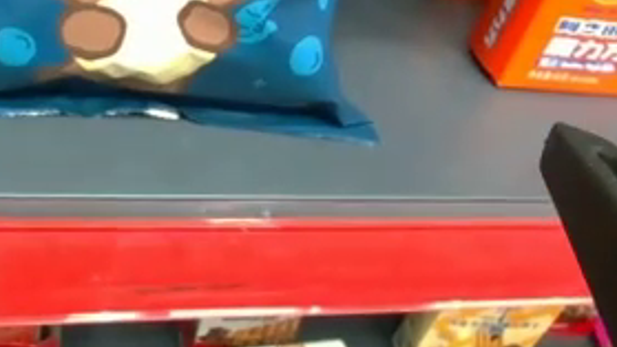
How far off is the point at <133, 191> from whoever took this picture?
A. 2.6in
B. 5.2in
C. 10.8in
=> C. 10.8in
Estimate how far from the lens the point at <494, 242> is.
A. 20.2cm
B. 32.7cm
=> B. 32.7cm
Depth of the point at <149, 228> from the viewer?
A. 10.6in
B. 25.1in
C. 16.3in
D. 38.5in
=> A. 10.6in
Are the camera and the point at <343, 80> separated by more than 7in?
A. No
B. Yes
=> B. Yes
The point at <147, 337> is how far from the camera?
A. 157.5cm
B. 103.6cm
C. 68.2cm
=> C. 68.2cm
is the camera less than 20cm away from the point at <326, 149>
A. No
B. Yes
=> A. No
